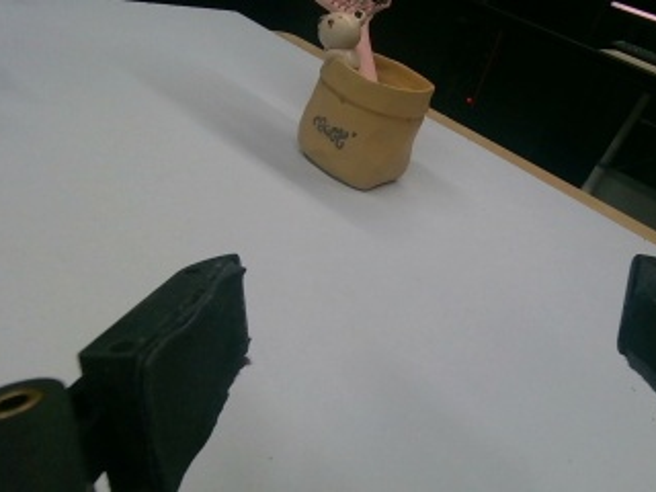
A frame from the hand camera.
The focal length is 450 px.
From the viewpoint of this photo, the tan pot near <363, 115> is 11 inches away.
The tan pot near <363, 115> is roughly 3 inches across.
